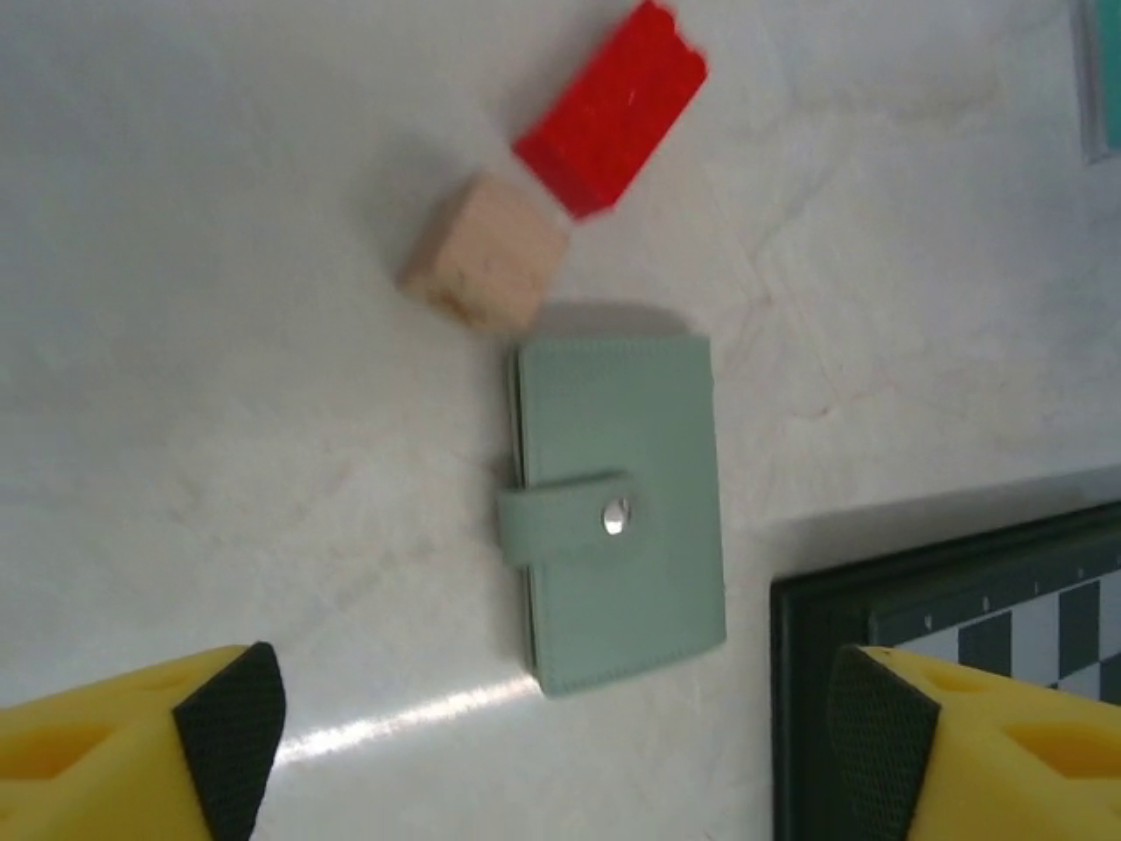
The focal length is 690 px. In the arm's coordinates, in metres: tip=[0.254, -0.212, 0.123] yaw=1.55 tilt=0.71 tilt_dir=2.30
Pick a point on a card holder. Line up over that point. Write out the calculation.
Card holder: at (622, 508)
Spot straight below the gripper: (339, 558)
Offset right in the picture ≈ 0.082 m
Offset up in the picture ≈ 0.010 m
Picture right, in the arm's axes = (cos(yaw), sin(yaw)) = (cos(1.55), sin(1.55)) = (0.021, 1.000)
Picture up, in the arm's axes = (-sin(yaw), cos(yaw)) = (-1.000, 0.021)
Move = offset right × picture right + offset up × picture up = 0.082 × (0.021, 1.000) + 0.010 × (-1.000, 0.021) = (-0.008, 0.082) m
New position = tip + move = (0.254, -0.212) + (-0.008, 0.082) = (0.246, -0.130) m
Length of the move = √((-0.008)² + 0.082²) = 0.082 m
Lined up to begin with (within 0.02 m)? 0.082 ≥ 0.02, so no
